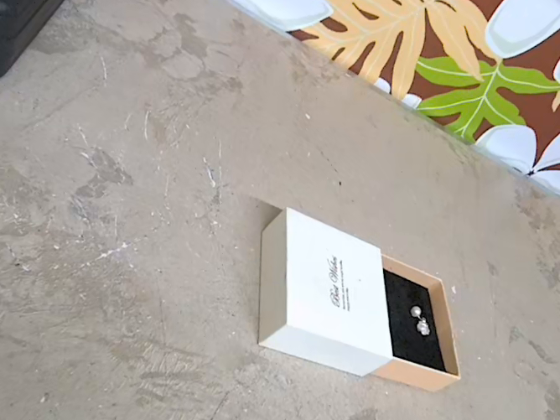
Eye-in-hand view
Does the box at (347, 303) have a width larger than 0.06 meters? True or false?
True
